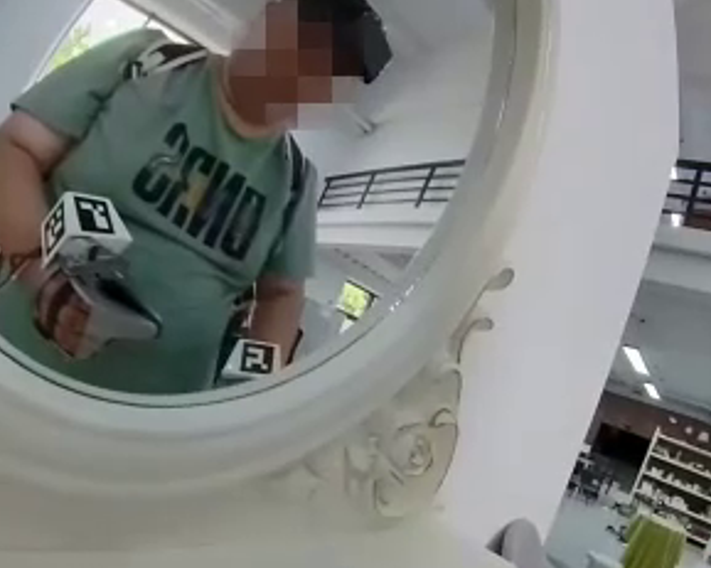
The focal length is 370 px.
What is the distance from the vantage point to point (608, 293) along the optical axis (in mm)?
719

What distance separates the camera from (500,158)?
390mm

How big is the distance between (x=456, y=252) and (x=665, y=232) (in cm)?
313.1

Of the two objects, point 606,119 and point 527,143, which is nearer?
point 527,143

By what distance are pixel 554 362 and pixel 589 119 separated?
1.314ft

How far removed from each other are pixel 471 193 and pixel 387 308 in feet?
0.507

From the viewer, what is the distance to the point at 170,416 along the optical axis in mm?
236

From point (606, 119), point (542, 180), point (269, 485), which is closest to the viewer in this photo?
point (269, 485)

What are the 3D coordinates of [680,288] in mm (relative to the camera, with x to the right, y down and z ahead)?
(2454, -151, 2245)

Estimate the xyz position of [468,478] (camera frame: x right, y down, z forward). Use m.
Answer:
(0.145, 0.263, 0.445)

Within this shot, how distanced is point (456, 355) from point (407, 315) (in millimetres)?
79

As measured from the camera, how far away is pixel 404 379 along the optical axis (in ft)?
1.083

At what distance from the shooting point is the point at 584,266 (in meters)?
0.578

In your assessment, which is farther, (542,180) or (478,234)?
(542,180)

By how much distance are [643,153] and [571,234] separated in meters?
0.437

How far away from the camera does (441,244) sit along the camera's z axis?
38.7cm

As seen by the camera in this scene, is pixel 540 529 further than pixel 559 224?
Yes

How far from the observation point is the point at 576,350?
63.3 centimetres

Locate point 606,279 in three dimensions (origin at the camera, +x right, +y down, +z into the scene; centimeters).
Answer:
(51.2, -4.1, 68.1)

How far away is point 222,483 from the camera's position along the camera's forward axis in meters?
0.238

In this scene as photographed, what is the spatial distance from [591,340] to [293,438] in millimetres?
699

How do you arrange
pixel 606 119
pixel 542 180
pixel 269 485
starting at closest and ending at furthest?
pixel 269 485 < pixel 542 180 < pixel 606 119

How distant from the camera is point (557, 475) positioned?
2.364ft
